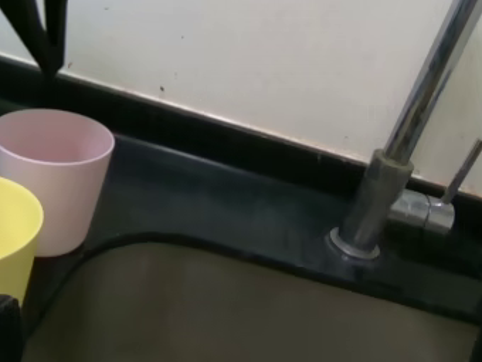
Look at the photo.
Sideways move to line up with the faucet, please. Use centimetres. Right: 14.8 centimetres
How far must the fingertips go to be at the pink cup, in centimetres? 23.1 centimetres
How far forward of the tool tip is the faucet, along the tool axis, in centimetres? 30.3 centimetres
